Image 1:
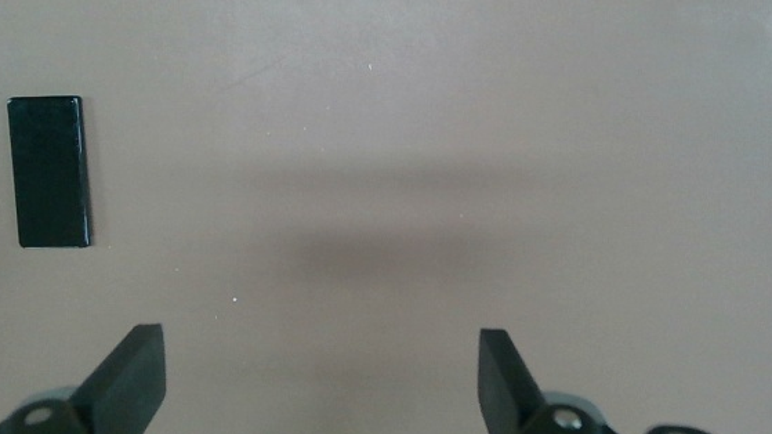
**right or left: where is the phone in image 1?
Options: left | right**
left

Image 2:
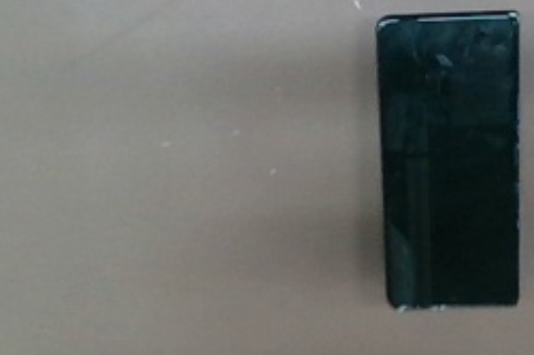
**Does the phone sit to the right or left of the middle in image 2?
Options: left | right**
right

